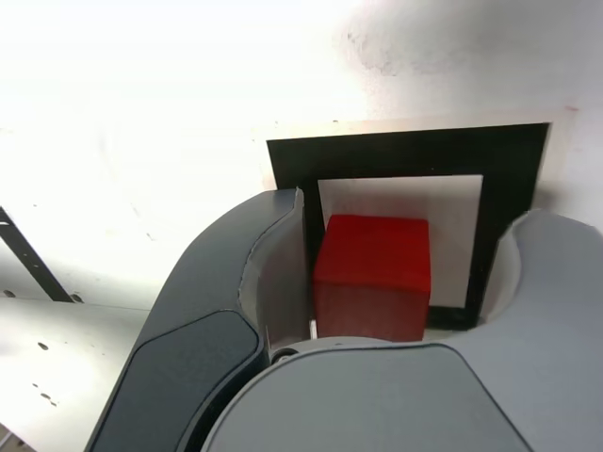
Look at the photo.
Query: Quick one: the spot at x=455, y=363 or the spot at x=95, y=67, which is farther out from the camera? Format: JSON
Result: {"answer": "spot at x=95, y=67"}
Query: Compared with the spot at x=70, y=165, is the red cube at x=372, y=273 closer to the camera? Format: JSON
Result: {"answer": true}
Query: For the log: distance between the red cube at x=372, y=273 and the spot at x=95, y=67, in centimetres? Format: JSON
Result: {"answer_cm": 13.2}
